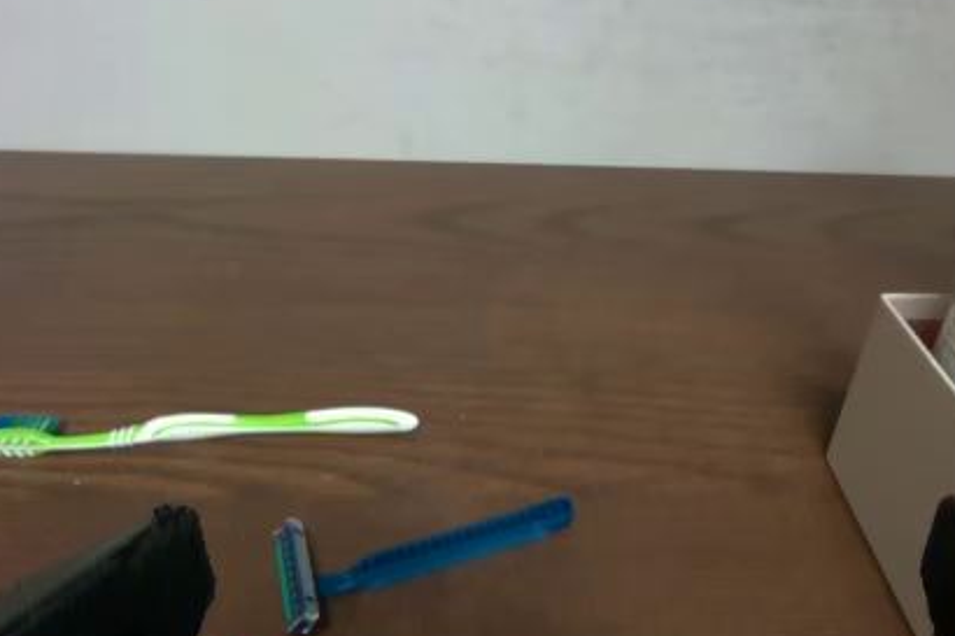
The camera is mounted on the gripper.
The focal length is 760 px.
If the end effector should aim straight at the blue razor, what in-plane move is needed? Give it in inches. Number only. Use signs: + is left and up. 2, -6
How far laterally do the gripper fingers have to travel to be aligned with the toothbrush near (26,434)? Give it in inches. Number only. Positive means left. 9
how far forward must the claw go to be level with the blue razor
Give it in inches. Number only. 6
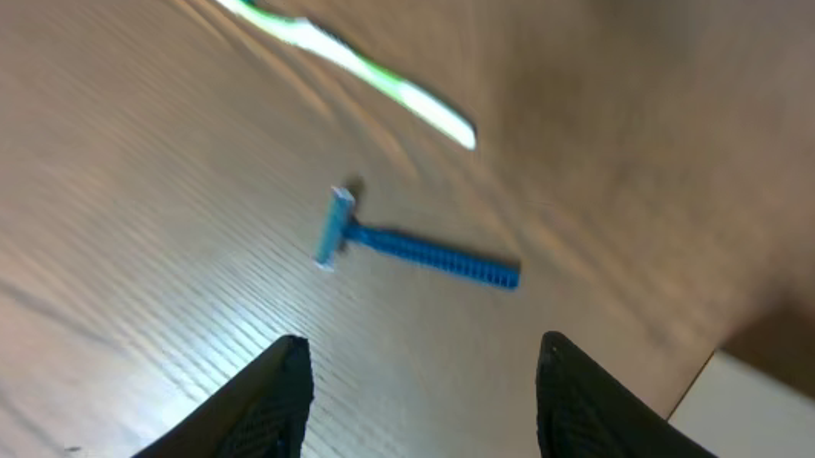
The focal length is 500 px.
how far forward must the claw go to be level with the blue razor near (415,250)
Give it in inches. Number only. 7
